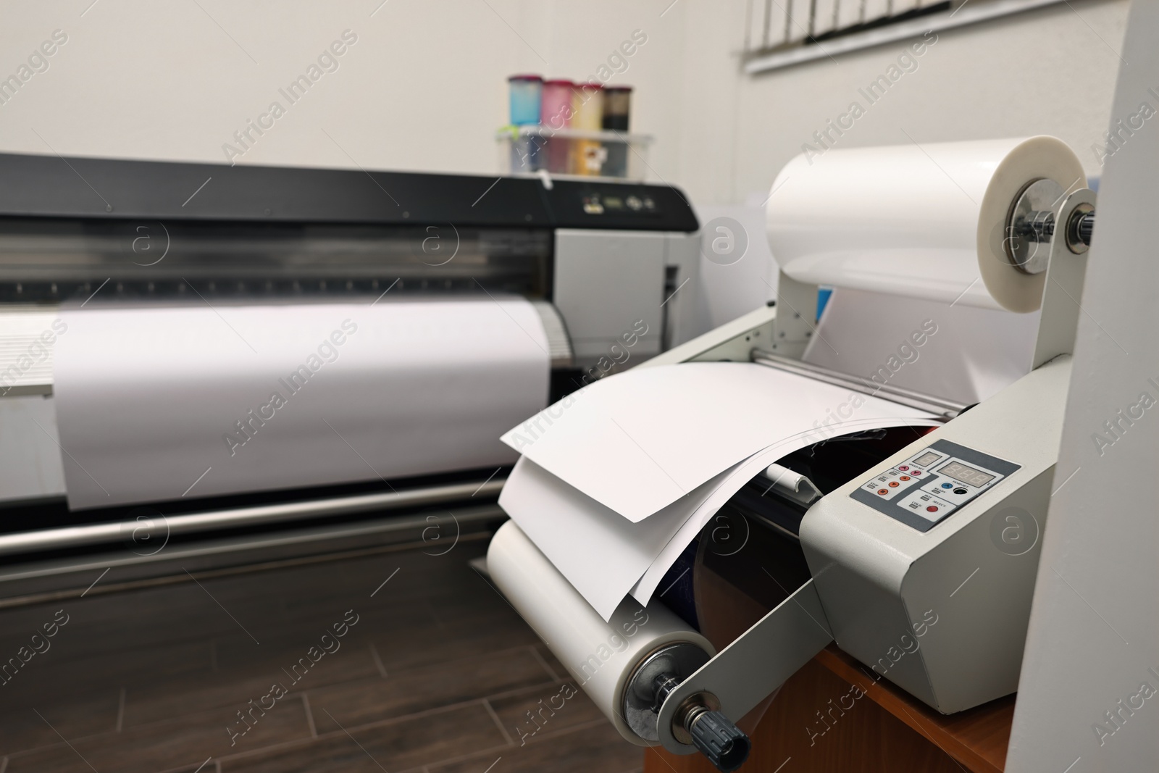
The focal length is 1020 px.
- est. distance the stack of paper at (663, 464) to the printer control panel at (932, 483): 268 mm
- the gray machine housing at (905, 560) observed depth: 852 mm
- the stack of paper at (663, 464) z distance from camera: 1057 mm
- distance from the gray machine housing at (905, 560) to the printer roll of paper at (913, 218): 450 mm
